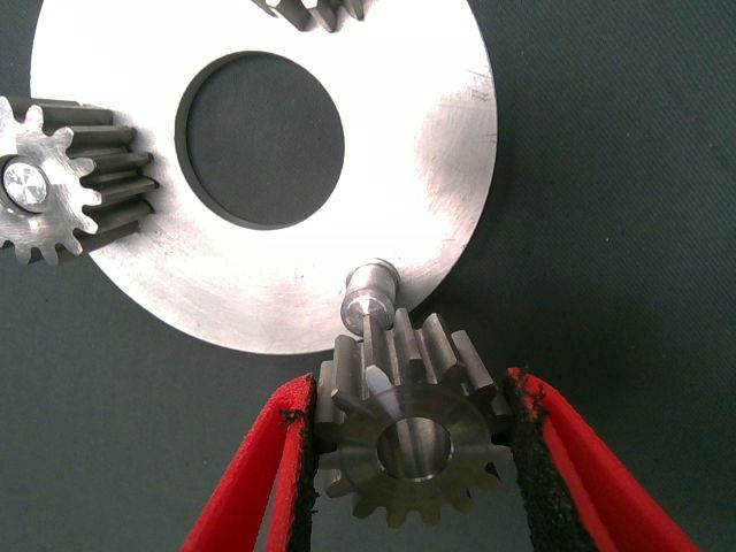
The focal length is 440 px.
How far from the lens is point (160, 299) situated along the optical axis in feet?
0.479

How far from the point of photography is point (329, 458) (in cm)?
8.6

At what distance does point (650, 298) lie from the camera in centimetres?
14.4

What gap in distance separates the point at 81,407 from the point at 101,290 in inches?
2.02

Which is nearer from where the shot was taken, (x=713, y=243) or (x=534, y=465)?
(x=534, y=465)

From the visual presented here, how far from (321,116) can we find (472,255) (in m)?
0.063

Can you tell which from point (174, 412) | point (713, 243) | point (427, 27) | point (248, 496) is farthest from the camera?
point (174, 412)

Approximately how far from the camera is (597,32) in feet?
0.404

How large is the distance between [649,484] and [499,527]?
5.8 centimetres

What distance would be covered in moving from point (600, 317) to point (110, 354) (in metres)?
0.173

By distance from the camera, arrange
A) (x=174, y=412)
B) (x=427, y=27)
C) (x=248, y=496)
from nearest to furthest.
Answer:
1. (x=248, y=496)
2. (x=427, y=27)
3. (x=174, y=412)

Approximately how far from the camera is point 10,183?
10.9 centimetres

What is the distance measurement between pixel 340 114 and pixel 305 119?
0.013 m

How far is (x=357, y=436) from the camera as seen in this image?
0.084 meters

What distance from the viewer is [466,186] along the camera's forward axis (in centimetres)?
13.0

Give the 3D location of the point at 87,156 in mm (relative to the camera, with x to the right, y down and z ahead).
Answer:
(-71, -28, 109)

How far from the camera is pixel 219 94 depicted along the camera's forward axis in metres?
0.131

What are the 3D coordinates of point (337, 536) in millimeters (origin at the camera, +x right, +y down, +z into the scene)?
(-15, 108, 178)

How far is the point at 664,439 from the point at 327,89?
166 millimetres

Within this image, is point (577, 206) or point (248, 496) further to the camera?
point (577, 206)

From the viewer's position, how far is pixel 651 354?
0.489 ft

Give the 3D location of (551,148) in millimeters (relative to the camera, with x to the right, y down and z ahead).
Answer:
(53, -37, 132)

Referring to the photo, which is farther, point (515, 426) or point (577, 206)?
point (577, 206)
